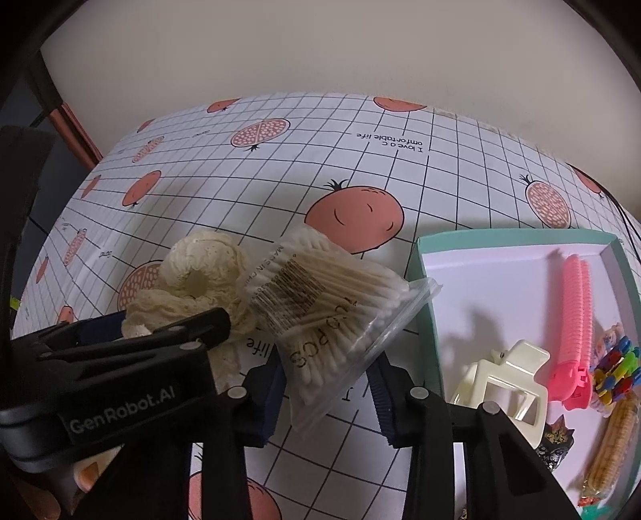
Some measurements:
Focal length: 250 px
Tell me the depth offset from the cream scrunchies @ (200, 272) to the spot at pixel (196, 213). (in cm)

6.0

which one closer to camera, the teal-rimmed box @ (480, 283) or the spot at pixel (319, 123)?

teal-rimmed box @ (480, 283)

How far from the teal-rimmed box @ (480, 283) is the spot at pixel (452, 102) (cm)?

26.8

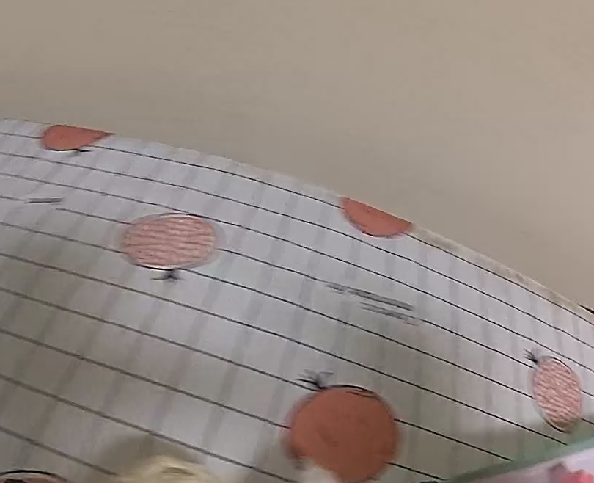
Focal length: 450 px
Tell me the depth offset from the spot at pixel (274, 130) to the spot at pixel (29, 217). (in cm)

-12.1

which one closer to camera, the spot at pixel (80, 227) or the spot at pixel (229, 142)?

spot at pixel (80, 227)

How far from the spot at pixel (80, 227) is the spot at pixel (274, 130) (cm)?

20.4

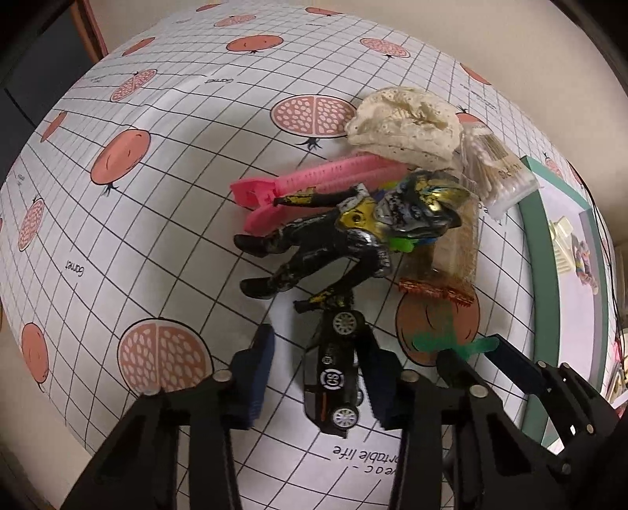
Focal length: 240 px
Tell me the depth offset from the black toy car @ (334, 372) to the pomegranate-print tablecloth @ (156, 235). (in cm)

4.4

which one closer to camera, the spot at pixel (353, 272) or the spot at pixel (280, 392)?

spot at pixel (353, 272)

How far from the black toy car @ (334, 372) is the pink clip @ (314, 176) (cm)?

9.9

